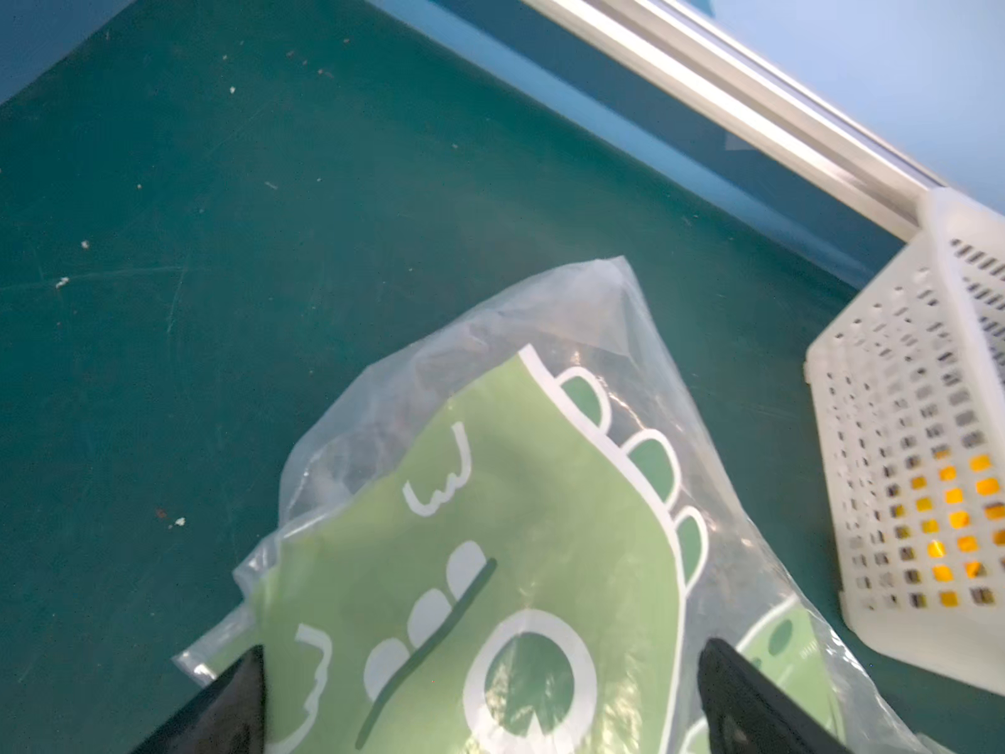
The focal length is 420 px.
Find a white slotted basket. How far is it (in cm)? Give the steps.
Location: (953, 367)
Opposite edges: (951, 191), (951, 677)
Size in pixels = 677 - 191 = 486 px
Real size: about 24.1 cm
Distance = focal length * real size / size in pixels = 420 * 24.1 / 486 = 20.8 cm
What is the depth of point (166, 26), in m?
0.240
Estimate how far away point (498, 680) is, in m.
0.150
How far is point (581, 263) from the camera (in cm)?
26.8
